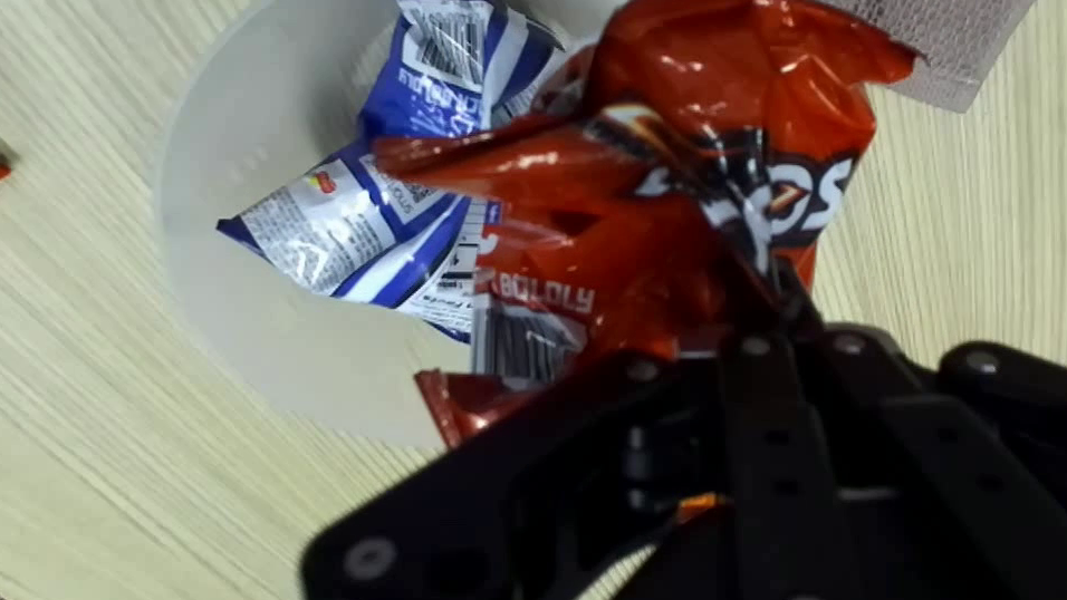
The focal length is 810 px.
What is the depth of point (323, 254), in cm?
28.6
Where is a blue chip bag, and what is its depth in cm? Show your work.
Location: (369, 239)
Endpoints: (333, 296), (517, 12)
Apparent size = √((517 - 333)² + (296 - 12)²) = 338 px
Actual size ≈ 11.8 cm
Distance = focal length · actual size / apparent size = 810 · 11.8 / 338 = 28.3 cm
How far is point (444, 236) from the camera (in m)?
0.282
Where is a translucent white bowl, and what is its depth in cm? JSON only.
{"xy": [329, 352], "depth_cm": 30.8}
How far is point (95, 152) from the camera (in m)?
0.317
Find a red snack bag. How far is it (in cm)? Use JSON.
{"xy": [692, 135], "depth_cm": 14.6}
